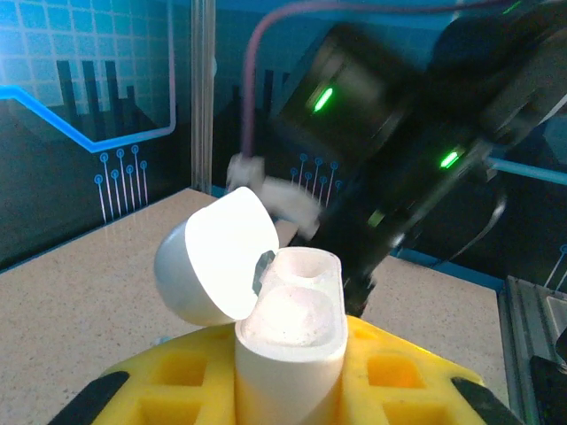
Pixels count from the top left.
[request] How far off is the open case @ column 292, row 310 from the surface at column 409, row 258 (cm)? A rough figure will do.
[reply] 68 centimetres
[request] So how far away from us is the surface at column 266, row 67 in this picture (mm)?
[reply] 735 millimetres
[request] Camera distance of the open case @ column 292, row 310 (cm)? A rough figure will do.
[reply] 7 centimetres
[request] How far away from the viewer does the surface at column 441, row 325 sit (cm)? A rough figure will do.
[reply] 52 centimetres
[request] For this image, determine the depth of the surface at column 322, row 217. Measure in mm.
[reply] 248 millimetres
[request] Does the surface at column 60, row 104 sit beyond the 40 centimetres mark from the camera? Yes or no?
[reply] yes
